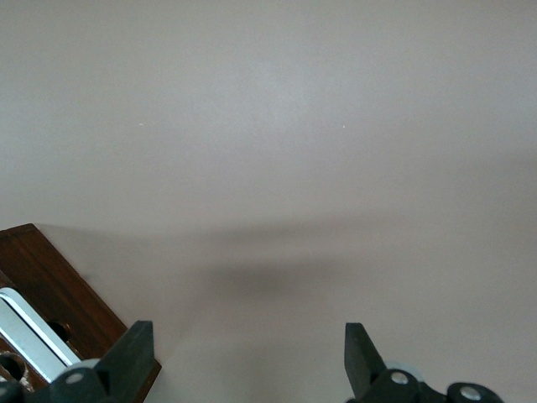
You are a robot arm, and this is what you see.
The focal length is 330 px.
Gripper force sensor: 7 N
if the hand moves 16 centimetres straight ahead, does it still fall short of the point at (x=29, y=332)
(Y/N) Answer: Y.
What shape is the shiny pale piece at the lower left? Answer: A long, straight strip
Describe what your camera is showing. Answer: A plain greyish-beige surface with soft shadows fills most of the view, with a dark brown wood-look object with a pale metallic strip at the lower left and two black gripper fingers along the bottom.
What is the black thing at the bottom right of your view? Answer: It is one of my gripper's fingers.
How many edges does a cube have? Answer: A cube has twelve edges.
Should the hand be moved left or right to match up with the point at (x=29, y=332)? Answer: Left.
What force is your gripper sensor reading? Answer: 7 N
